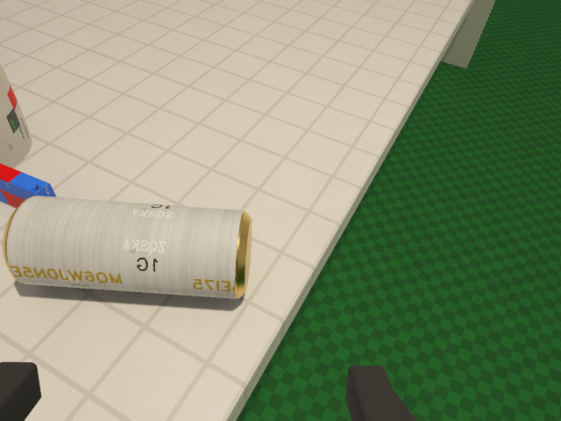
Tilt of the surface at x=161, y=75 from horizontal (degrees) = 0
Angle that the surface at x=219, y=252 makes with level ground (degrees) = 35
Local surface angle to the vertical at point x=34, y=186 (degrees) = 89
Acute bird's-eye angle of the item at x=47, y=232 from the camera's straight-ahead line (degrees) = 89
